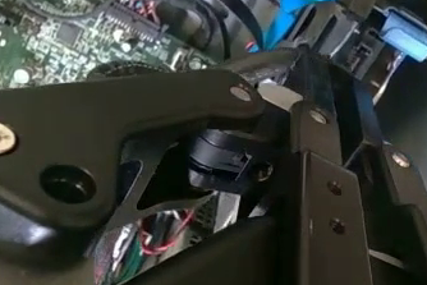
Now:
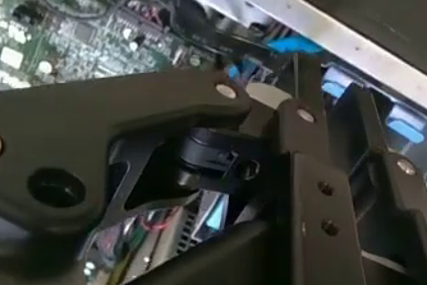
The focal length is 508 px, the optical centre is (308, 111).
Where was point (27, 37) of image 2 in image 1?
[1, 43]
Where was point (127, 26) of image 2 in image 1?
[118, 25]
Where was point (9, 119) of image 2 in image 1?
on the gripper
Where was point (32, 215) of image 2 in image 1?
on the gripper
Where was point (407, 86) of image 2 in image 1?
out of view
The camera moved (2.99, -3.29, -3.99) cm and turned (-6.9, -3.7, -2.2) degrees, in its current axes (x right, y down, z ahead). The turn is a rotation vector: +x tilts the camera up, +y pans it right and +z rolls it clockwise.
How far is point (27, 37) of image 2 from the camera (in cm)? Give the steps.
In image 1: (1, 43)
Lens distortion: too large to triangulate
Depth by eye ≈ 33.9 cm
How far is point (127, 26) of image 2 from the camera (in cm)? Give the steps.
In image 1: (118, 25)
Lens distortion: small
Without the rotation = (118, 25) rotated by (6.9, 3.7, 2.2) degrees = (154, -44)
Disparity in y = -44 - 26 = -70 px
Pixels from centre = -44 - 111 = -155 px
Depth = (focal length · move down - pixels from centre · move ahead) / disparity = (508 · (-3.29) - (-155) · (-3.99)) / (-70) = (-1671.32 - 618.45) / (-70) = -2289.77 / (-70) = 32.7 cm
